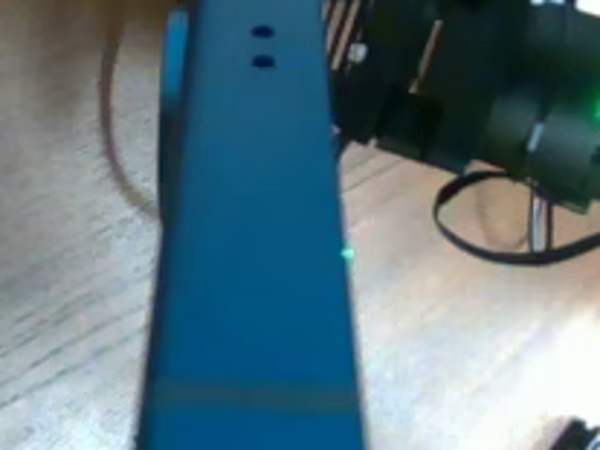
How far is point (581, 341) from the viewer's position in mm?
767

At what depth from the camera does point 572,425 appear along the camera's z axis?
0.784 meters

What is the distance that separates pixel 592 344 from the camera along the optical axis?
78.7cm

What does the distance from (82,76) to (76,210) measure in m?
0.047

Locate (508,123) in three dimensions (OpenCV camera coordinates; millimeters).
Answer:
(63, -31, 293)

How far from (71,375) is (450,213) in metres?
0.275

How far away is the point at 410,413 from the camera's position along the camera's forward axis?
1.829ft

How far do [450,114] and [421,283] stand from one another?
265mm

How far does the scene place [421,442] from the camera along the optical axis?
22.74 inches

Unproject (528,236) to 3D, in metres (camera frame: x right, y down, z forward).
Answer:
(0.152, 0.007, 0.643)

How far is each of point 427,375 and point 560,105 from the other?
306mm

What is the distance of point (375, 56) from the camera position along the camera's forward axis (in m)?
0.284

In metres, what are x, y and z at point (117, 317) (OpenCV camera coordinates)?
(-0.070, 0.035, 0.355)

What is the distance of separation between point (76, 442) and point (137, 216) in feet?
0.286

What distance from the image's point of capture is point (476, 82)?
28.1 cm

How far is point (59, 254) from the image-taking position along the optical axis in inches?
12.86

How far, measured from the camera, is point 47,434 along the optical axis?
13.36 inches
